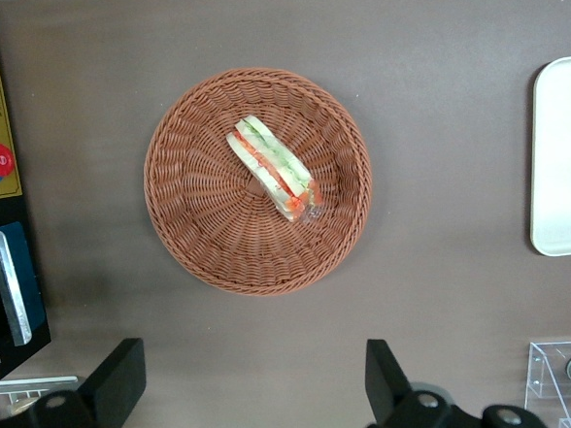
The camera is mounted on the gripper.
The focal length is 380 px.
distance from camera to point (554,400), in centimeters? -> about 58.9 cm
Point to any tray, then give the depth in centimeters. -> (563,156), 50.9 cm
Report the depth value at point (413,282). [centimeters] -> about 55.9 cm
